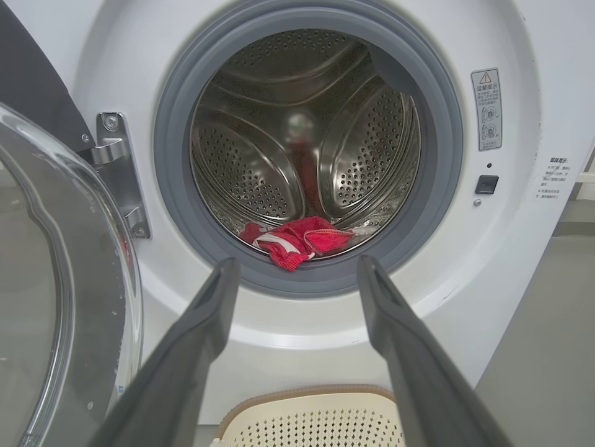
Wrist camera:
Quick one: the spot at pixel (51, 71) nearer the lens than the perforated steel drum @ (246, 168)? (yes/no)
Yes.
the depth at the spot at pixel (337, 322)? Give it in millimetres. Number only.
436
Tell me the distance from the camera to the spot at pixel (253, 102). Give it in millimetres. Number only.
646
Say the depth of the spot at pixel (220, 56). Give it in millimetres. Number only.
286
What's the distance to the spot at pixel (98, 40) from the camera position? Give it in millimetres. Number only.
270
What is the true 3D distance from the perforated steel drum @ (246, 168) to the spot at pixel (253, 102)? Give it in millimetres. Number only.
144
